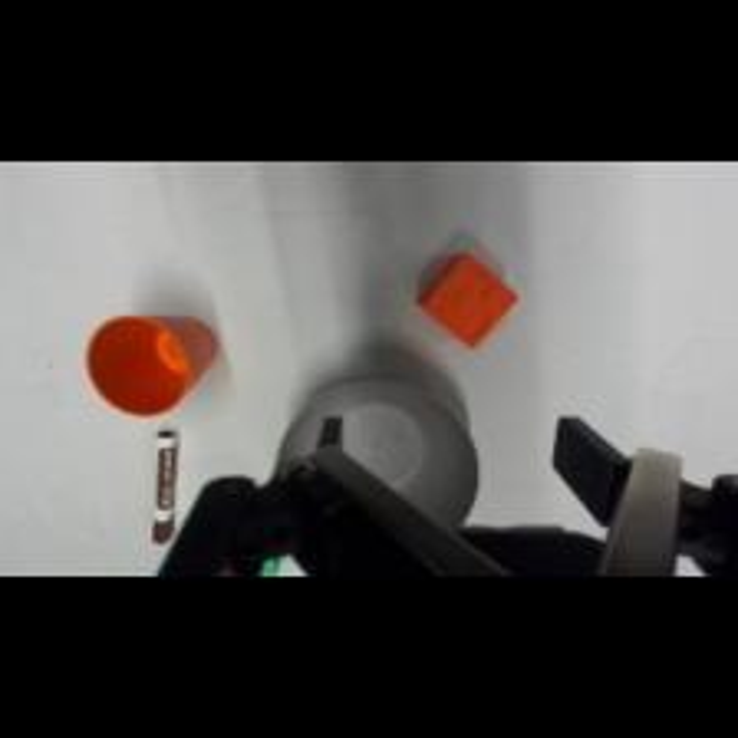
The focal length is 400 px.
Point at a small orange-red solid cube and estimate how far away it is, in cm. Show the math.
Location: (466, 298)
Edges: (441, 277), (497, 323)
Size in pixels = sqrt((497 - 441)^2 + (323 - 277)^2) = 72 px
True size: about 5.8 cm
Depth = focal length * true size / size in pixels = 400 * 5.8 / 72 = 32.2 cm
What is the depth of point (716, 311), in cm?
36.2
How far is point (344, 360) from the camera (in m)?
0.380
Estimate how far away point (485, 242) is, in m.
0.353
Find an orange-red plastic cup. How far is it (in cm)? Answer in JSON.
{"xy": [143, 367], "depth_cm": 35.5}
